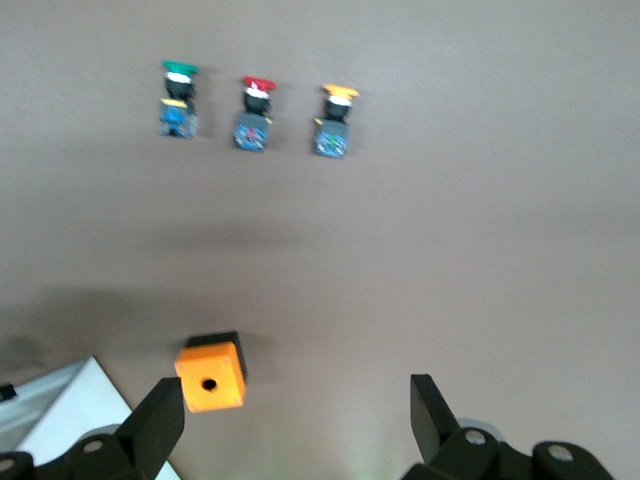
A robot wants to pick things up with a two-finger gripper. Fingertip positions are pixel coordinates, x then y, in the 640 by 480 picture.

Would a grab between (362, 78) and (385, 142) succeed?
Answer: No

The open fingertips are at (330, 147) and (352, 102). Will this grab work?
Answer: No

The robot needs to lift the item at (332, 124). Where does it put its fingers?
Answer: [[310, 116], [355, 126]]

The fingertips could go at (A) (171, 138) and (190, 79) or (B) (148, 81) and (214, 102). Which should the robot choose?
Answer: B

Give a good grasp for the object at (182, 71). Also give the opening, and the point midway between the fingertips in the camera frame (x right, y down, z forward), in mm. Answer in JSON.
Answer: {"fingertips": [[160, 97], [202, 104]], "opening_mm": 48, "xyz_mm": [-161, -160, 439]}

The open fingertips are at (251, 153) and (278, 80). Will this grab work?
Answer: Yes

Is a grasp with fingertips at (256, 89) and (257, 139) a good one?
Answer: No

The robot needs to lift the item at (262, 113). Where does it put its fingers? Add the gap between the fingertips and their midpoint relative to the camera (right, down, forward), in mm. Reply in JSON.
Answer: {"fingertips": [[233, 109], [280, 119]], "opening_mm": 55, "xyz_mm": [-76, -147, 449]}

